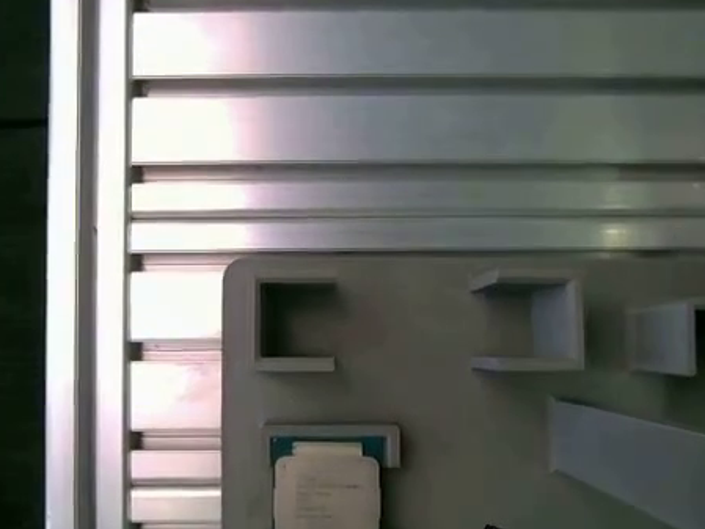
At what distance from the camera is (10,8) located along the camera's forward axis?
113.8 centimetres

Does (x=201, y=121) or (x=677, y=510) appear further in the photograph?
(x=201, y=121)

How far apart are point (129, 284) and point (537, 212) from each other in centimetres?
18.7

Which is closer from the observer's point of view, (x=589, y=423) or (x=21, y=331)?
(x=589, y=423)

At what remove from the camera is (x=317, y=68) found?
289 millimetres

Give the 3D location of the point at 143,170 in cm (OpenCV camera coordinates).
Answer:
(-9.6, -4.3, 28.2)

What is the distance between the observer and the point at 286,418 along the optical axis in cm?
26.4

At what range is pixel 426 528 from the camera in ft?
0.863

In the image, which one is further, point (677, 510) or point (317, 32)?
point (317, 32)

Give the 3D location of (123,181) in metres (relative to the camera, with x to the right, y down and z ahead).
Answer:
(-0.103, -0.038, 0.277)

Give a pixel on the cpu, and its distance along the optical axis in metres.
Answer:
[328, 501], 0.246 metres

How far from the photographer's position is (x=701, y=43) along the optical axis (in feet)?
0.992

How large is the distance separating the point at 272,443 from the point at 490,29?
21.0cm

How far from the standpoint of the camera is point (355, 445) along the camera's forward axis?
252mm

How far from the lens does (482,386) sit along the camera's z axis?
0.272m

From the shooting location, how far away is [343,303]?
0.272m

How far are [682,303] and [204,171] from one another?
20.4 centimetres

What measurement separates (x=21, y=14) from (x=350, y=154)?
1127mm
